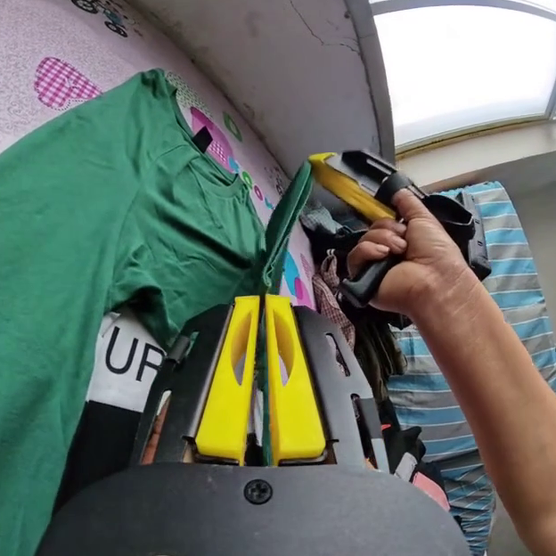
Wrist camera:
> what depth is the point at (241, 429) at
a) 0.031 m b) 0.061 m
b
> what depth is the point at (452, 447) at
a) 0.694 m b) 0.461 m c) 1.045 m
a
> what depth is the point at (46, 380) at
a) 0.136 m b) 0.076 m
b
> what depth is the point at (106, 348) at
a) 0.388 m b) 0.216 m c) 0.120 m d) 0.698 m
c
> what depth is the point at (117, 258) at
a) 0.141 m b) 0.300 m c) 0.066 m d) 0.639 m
a
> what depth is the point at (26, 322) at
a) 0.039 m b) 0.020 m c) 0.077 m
c
